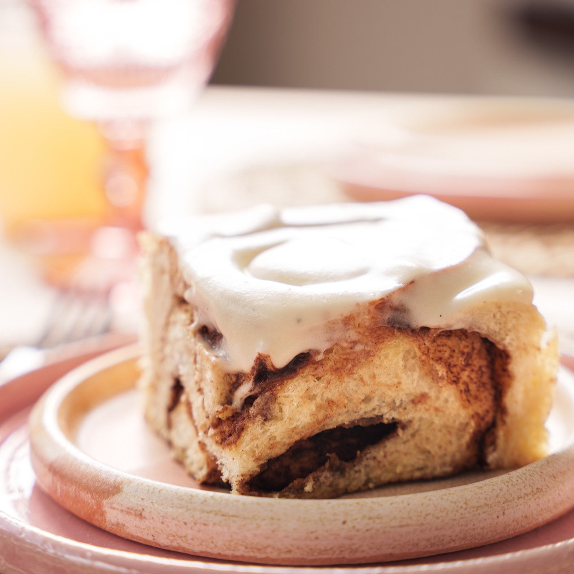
What is the length of the glass stem at its widest or tallest, whichever is longer? Tell me briefly.
=> The real-world length of the glass stem comes to approximately 4.6 cm.
